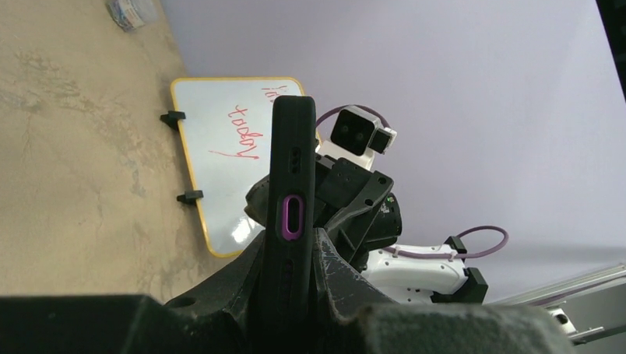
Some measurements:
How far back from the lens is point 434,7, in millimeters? 764 mm
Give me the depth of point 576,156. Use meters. 0.77 m
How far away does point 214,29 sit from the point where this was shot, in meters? 0.81 m
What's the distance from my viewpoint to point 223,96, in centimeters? 66 cm
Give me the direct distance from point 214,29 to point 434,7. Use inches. 21 in
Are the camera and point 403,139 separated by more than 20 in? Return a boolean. true
